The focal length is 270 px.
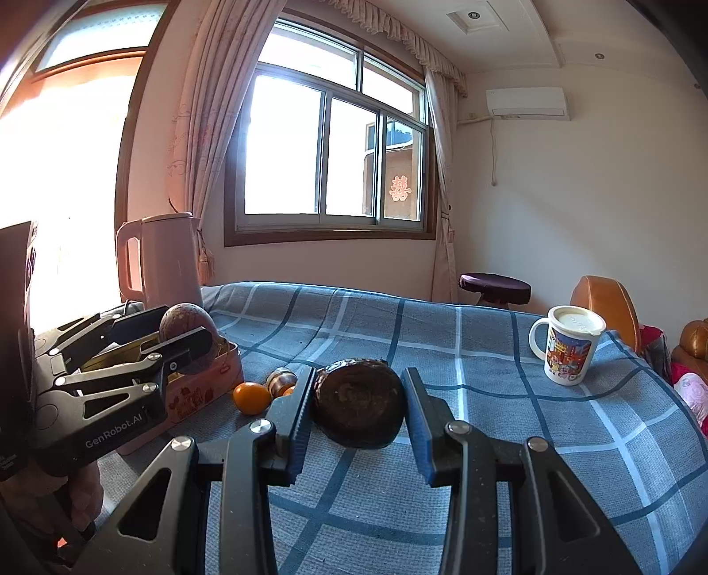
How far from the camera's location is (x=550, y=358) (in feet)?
1.062

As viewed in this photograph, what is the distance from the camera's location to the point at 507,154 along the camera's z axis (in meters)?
1.948

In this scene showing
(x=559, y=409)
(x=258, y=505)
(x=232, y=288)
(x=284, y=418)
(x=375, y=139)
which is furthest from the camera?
(x=375, y=139)

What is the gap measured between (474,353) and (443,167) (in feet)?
7.247

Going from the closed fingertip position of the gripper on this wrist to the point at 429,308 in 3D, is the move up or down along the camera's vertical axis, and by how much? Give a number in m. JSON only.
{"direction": "up", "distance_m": 0.030}

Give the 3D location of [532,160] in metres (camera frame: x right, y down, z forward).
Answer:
(1.568, -1.284, 1.789)

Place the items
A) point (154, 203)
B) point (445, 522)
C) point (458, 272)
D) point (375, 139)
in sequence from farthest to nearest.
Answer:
point (458, 272) > point (375, 139) > point (154, 203) > point (445, 522)

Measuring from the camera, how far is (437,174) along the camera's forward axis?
86.19 inches

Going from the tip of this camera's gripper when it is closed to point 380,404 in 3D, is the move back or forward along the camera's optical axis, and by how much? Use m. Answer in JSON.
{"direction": "back", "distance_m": 0.030}

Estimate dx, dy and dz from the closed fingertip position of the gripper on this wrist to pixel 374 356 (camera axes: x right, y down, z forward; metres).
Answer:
(0.025, 0.043, 0.277)

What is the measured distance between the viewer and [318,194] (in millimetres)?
1559

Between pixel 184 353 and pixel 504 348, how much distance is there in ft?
1.424

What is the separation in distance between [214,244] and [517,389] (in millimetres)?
1279

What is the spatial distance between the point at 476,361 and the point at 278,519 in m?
0.346

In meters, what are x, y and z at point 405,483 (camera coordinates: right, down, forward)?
(0.040, 0.146, 0.185)

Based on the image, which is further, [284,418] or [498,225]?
[498,225]

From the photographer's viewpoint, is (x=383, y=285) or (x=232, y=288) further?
(x=383, y=285)

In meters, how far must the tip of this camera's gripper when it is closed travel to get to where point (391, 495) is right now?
0.125

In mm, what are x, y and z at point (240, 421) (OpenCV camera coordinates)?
(-121, 122, 246)

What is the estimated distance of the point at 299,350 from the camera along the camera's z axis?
1.365ft

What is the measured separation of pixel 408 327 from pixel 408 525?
334mm

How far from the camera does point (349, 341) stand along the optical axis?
0.441m

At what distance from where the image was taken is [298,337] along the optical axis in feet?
1.486

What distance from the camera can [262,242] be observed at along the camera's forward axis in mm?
1317

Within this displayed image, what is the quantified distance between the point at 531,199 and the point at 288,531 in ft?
8.590

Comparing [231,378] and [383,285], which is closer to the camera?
[231,378]

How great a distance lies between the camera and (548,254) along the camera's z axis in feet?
6.271
